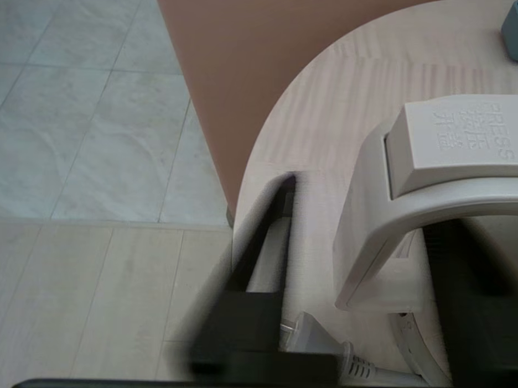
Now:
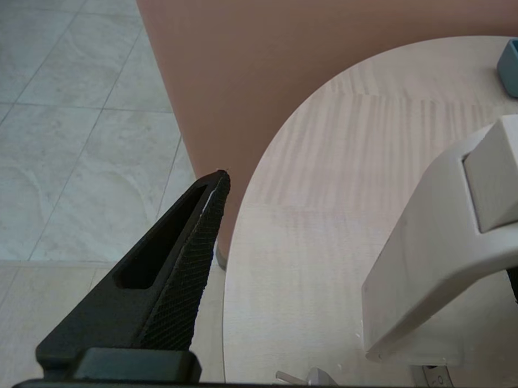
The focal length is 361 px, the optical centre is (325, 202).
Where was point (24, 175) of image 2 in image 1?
[40, 136]
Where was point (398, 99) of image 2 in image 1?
[400, 62]
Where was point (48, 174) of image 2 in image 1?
[63, 136]
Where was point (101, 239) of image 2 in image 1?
[116, 199]
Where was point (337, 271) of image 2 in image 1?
[335, 224]
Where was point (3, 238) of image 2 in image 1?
[24, 197]
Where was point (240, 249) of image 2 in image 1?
[247, 203]
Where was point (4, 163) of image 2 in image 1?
[20, 125]
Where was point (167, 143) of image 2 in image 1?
[176, 106]
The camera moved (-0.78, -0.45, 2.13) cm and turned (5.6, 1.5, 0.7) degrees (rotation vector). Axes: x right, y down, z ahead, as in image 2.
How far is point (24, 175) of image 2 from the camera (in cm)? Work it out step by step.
Same point in image 1: (40, 136)
Lens distortion: small
Corrected for the turn = (40, 136) rotated by (-5.6, -1.5, -0.7) degrees = (28, 174)
Shift in x = 28 - 24 = 4 px, too small to triangulate
Depth ~ 114.7 cm
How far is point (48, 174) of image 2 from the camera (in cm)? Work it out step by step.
Same point in image 1: (63, 136)
Lens distortion: small
Corrected for the turn = (63, 136) rotated by (-5.6, -1.5, -0.7) degrees = (51, 174)
Shift in x = 51 - 48 = 3 px, too small to triangulate
Depth ~ 115.6 cm
